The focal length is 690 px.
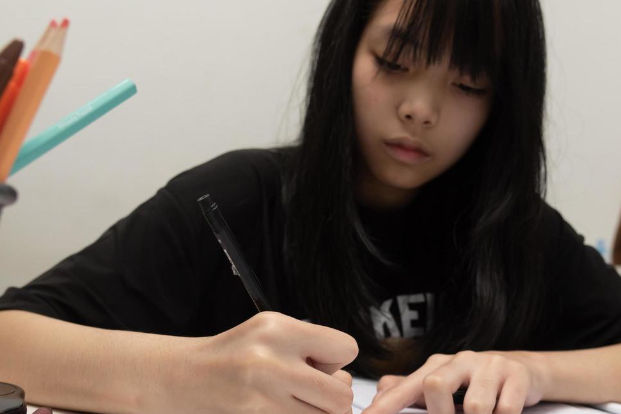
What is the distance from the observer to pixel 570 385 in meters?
0.65

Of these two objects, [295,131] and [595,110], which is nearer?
[295,131]

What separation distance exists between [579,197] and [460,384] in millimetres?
1433

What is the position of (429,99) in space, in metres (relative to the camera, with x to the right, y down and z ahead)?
(0.14, -0.12, 0.79)

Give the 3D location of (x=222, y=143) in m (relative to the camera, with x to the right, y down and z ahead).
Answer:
(-0.18, -0.13, 1.46)

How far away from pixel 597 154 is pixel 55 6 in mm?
1378

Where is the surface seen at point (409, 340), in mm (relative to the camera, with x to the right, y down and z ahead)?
(128, 171, 879)

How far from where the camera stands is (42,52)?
0.87 ft

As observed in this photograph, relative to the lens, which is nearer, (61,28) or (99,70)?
(61,28)

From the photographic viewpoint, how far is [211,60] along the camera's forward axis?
56.8 inches

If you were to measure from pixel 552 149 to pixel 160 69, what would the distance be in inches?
39.8

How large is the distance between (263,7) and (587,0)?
3.05 feet

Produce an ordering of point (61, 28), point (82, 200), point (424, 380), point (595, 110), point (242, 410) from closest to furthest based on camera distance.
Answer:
point (61, 28) < point (242, 410) < point (424, 380) < point (82, 200) < point (595, 110)

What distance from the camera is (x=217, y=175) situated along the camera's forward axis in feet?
2.91

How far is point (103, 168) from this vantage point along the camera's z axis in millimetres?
1372

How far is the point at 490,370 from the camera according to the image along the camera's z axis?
56 cm

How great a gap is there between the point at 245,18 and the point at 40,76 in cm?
126

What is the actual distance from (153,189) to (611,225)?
48.2 inches

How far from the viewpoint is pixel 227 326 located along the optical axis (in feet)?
2.89

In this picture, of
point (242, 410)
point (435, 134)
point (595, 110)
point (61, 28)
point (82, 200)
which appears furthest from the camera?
point (595, 110)

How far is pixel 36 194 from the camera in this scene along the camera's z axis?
1.33 metres

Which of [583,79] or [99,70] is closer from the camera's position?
[99,70]

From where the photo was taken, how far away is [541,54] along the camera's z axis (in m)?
0.87
